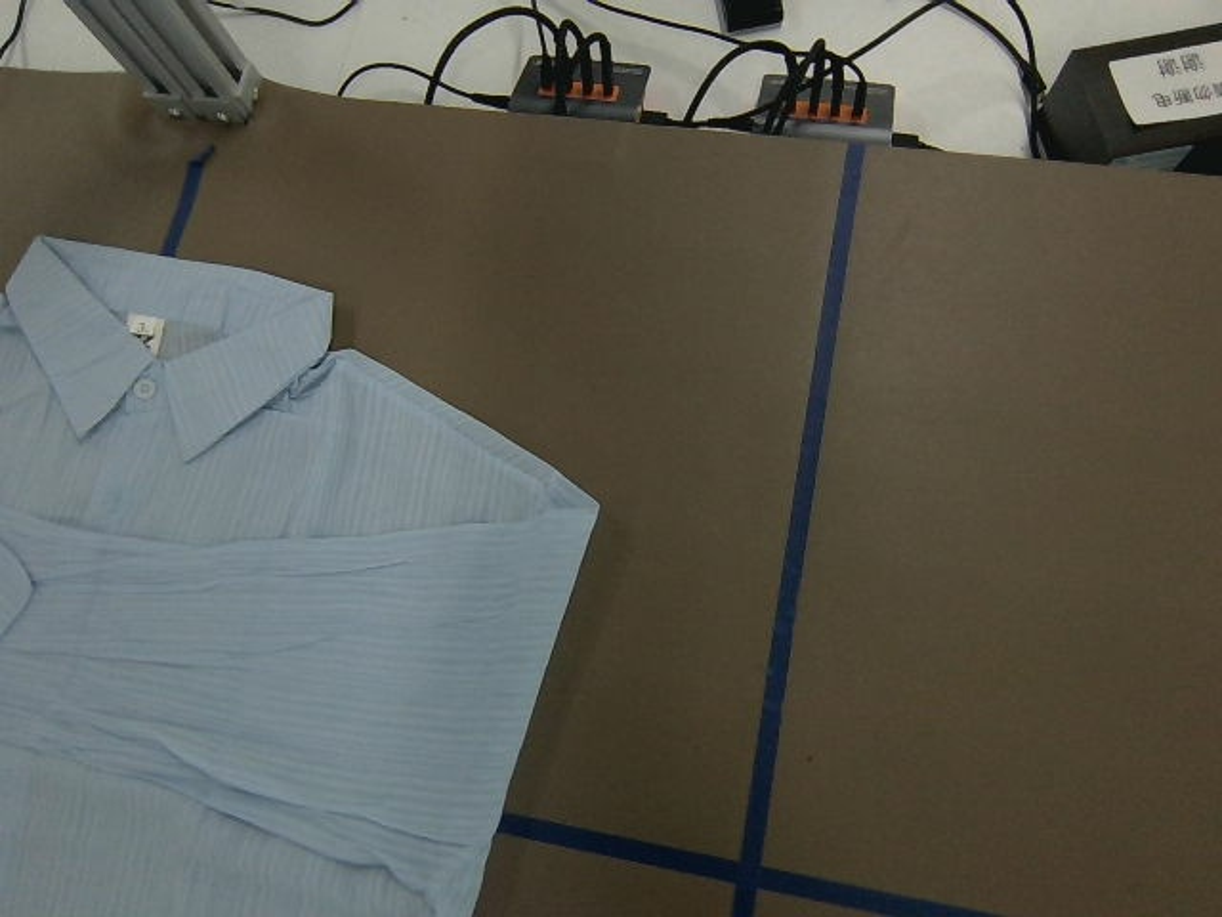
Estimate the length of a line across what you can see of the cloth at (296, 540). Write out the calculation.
Physical span ≈ 30.6 cm
Edge pixels: (295, 842), (298, 284)
Span in the image = sqrt((298 - 295)^2 + (842 - 284)^2) = 558 px
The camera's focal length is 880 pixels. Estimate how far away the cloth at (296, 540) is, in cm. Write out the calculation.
Depth = focal length * physical span / span in the image = 880 * 30.6 / 558 = 48.3 cm
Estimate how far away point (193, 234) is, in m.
0.54
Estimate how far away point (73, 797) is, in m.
0.45
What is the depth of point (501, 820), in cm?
43.3
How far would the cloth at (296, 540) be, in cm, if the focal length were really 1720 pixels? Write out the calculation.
Depth = focal length * physical span / span in the image = 1720 * 30.6 / 558 = 94.3 cm
